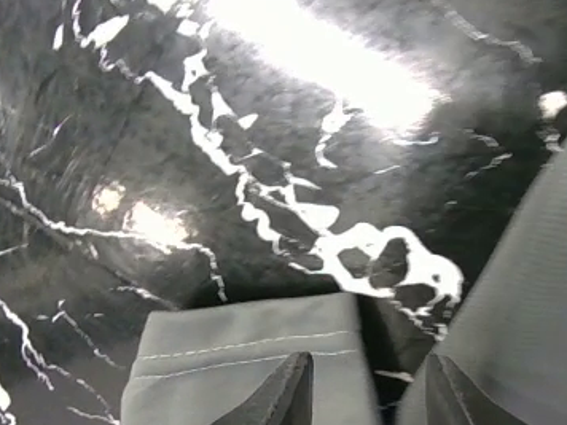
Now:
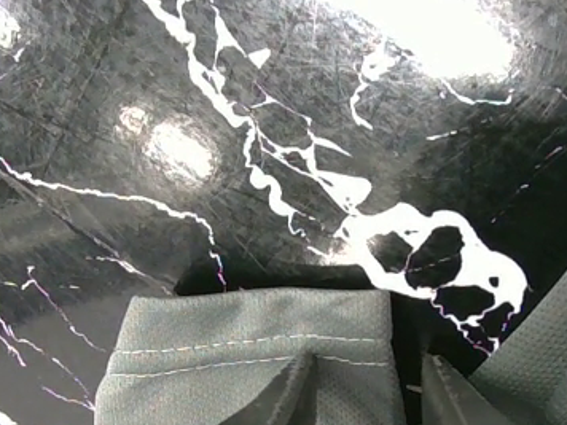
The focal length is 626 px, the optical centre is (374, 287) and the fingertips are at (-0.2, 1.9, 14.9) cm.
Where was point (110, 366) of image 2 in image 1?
[133, 371]
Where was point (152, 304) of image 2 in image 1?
[165, 317]
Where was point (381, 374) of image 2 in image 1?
[354, 362]
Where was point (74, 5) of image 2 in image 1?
[103, 90]
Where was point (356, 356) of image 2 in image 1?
[333, 348]
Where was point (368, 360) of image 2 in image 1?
[343, 350]
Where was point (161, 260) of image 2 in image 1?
[172, 285]
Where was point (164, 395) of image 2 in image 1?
[177, 394]
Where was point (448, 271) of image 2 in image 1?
[400, 273]
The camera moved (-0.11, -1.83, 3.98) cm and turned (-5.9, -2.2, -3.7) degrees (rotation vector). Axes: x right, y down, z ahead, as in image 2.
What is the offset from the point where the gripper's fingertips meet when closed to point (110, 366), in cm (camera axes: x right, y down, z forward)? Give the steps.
In image 1: (133, 371)
Lens distortion: small
With the camera's turn undone = (133, 371) rotated by (5.9, 2.2, 3.7) degrees = (159, 291)
Parallax in y = 291 - 366 = -75 px
Pixels from centre = 291 - 287 = 4 px
Depth = (focal length * move down - pixels from centre * move ahead) / parallax = (626 * (-1.83) - 4 * 3.98) / (-75) = (-1145.58 - 15.92) / (-75) = -1161.5 / (-75) = 15.5 cm
Right of the camera = (x - centre x) * depth / focal length = (110 - 374) * 15.5 / 626 = -6.5 cm
Down from the camera = (y - centre y) * depth / focal length = (366 - 287) * 15.5 / 626 = 2.0 cm
Offset = (right, down, depth) - fingertips = (-6.5, 2.0, 15.5) - (-0.2, 1.9, 14.9) = (-6.3, 0.1, 0.6) cm
Between the fingers? no
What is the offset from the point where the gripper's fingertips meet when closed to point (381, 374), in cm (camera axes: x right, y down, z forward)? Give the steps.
In image 1: (354, 362)
Lens distortion: small
With the camera's turn undone = (354, 362) rotated by (5.9, 2.2, 3.7) degrees = (375, 297)
Parallax in y = 297 - 374 = -77 px
Pixels from centre = 297 - 287 = 10 px
Depth = (focal length * move down - pixels from centre * move ahead) / parallax = (626 * (-1.83) - 10 * 3.98) / (-77) = (-1145.58 - 39.8) / (-77) = -1185.38 / (-77) = 15.4 cm
Right of the camera = (x - centre x) * depth / focal length = (381 - 374) * 15.4 / 626 = 0.2 cm
Down from the camera = (y - centre y) * depth / focal length = (374 - 287) * 15.4 / 626 = 2.1 cm
Offset = (right, down, depth) - fingertips = (0.2, 2.1, 15.4) - (-0.2, 1.9, 14.9) = (0.4, 0.2, 0.5) cm
Between the fingers? yes
